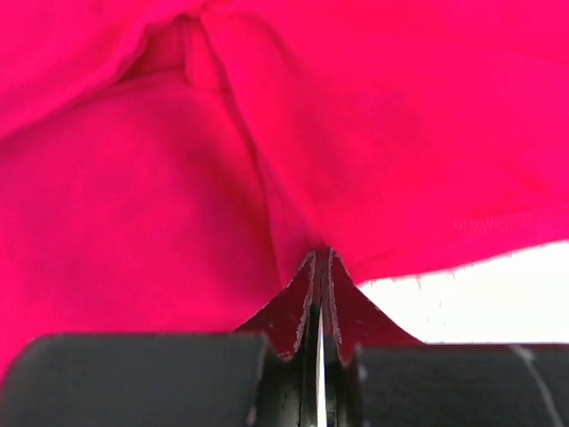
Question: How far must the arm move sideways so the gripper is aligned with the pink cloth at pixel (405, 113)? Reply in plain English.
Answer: 2.9 centimetres right, approximately.

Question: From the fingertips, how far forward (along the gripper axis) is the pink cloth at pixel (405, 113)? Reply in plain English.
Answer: Something like 3.6 centimetres.

